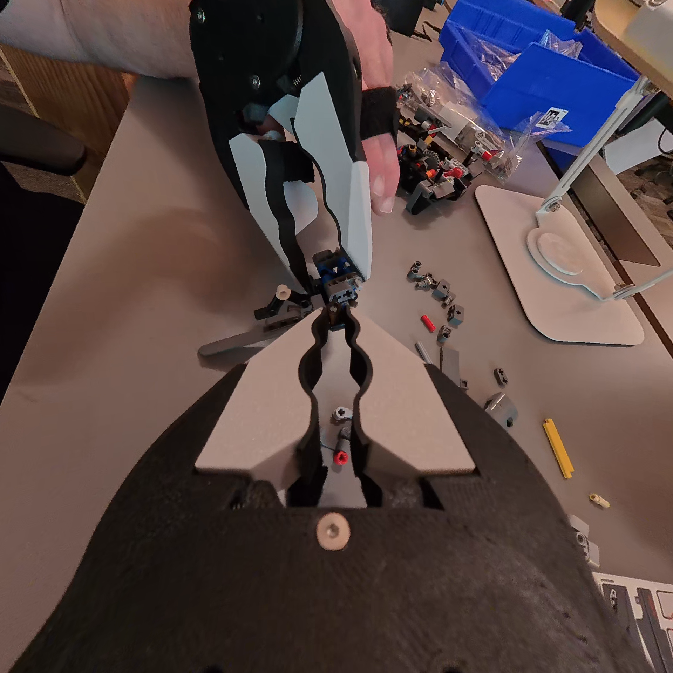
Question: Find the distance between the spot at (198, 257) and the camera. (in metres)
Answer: 0.214

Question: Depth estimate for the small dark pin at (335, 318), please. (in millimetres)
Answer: 151

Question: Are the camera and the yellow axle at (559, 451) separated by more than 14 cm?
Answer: yes

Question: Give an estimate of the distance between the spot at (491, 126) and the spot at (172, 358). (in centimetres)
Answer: 50.8

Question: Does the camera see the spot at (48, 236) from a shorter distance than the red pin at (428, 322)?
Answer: no

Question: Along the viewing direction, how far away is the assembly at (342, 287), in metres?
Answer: 0.167

